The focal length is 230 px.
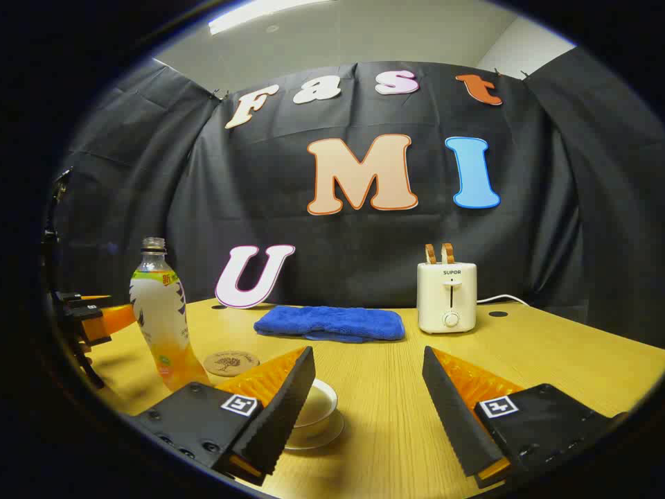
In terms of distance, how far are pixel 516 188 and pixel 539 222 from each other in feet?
0.508

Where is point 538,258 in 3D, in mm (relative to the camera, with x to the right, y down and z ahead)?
(655, 28, 490)

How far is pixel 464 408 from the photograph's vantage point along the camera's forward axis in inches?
2.26

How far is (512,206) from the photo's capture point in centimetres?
53.7

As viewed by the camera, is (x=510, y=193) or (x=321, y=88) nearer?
(x=510, y=193)

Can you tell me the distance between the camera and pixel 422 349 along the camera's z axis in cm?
33.3

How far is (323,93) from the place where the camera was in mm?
843

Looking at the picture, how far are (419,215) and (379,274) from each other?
0.249 m

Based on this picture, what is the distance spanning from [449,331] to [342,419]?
0.310 m

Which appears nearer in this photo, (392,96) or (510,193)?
(510,193)

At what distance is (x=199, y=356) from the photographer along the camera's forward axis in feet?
1.023

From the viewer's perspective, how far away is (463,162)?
61.5 cm

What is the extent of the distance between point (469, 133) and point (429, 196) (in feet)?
1.188

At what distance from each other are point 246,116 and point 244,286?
0.958 metres

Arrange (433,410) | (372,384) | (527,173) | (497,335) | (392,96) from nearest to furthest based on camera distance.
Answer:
(433,410)
(372,384)
(497,335)
(527,173)
(392,96)

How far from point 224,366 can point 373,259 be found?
54.9cm

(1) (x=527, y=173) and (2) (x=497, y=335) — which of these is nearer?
(2) (x=497, y=335)

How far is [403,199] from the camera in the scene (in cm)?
66.6

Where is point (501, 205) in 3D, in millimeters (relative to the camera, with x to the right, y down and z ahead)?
(535, -170, 557)

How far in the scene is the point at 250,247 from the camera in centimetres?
80.5

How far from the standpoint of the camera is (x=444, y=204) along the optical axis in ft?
2.068

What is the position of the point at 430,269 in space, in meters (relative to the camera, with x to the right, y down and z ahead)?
(0.192, 0.046, 0.406)

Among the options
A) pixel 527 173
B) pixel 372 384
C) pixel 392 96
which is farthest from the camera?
pixel 392 96
